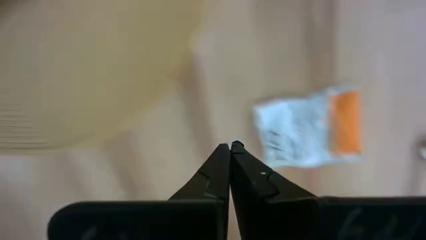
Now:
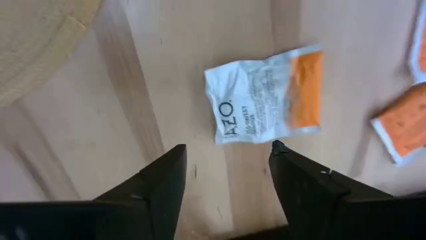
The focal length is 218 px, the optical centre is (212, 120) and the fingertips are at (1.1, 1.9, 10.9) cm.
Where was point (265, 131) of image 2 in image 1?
[308, 157]
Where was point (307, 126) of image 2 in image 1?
[348, 152]
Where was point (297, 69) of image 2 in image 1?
[335, 104]
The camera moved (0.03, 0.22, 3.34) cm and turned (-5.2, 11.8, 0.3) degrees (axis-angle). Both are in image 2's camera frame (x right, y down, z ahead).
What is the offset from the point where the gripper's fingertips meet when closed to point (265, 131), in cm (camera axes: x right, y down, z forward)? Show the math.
In image 1: (308, 157)
Lens distortion: small
Corrected for the turn = (308, 157) rotated by (5.2, -11.8, -0.3) degrees = (258, 135)
Shift in x = 258 - 265 = -7 px, too small to triangulate
Depth ~ 16.4 cm
Right of the camera = (x - centre x) * depth / focal length = (265 - 212) * 16.4 / 218 = 4.0 cm
Down from the camera = (y - centre y) * depth / focal length = (131 - 120) * 16.4 / 218 = 0.8 cm
From the fingertips = (right, down, depth) - fingertips = (4.0, 0.8, 16.4) - (1.1, 1.9, 10.9) = (2.9, -1.1, 5.5) cm
Between the fingers? no
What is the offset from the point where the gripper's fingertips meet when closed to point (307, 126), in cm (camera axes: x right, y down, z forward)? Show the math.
In image 1: (348, 152)
Lens distortion: small
Corrected for the turn = (348, 152) rotated by (5.2, -11.8, -0.3) degrees = (291, 129)
Shift in x = 291 - 307 = -16 px
Pixels from centre = 291 - 212 = 79 px
Depth = (focal length * move right - pixels from centre * move ahead) / shift = (218 * 0.03 - 79 * 3.34) / (-16) = (6.54 - 263.86) / (-16) = -257.32 / (-16) = 16.1 cm
Right of the camera = (x - centre x) * depth / focal length = (307 - 212) * 16.1 / 218 = 7.0 cm
Down from the camera = (y - centre y) * depth / focal length = (126 - 120) * 16.1 / 218 = 0.4 cm
From the fingertips = (right, down, depth) - fingertips = (7.0, 0.4, 16.1) - (1.1, 1.9, 10.9) = (5.9, -1.5, 5.2) cm
Between the fingers? no
